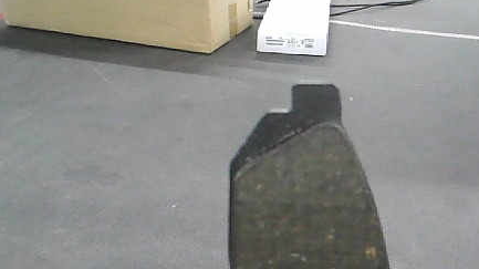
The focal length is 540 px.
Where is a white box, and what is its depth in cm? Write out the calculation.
Position in the image: (293, 26)
Opposite edges: (265, 12), (328, 17)
Size in the image = √((328 − 265)² + (17 − 12)²) = 63 px
Physical size ≈ 13.7 cm
Distance from the camera = focal length × physical size ÷ size in the image = 540 × 13.7 ÷ 63 = 117.4 cm
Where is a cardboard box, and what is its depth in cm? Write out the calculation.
Position in the image: (190, 9)
Opposite edges: (3, 10), (251, 10)
Size in the image = 251 − 3 = 248 px
Physical size ≈ 51.0 cm
Distance from the camera = focal length × physical size ÷ size in the image = 540 × 51.0 ÷ 248 = 111.0 cm
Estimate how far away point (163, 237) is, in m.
0.573
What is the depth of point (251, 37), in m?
1.195
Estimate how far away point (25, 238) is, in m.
0.560
